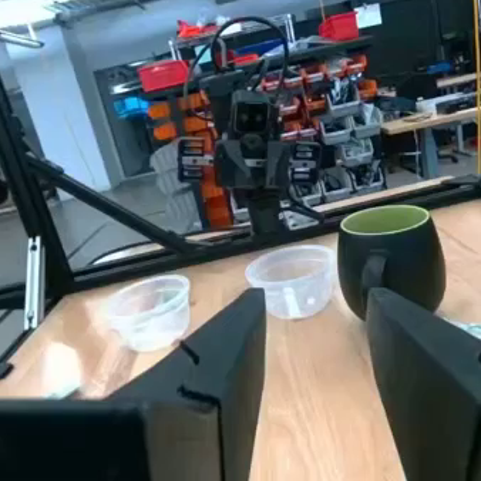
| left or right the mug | right |
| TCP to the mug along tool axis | 25.2 centimeters |
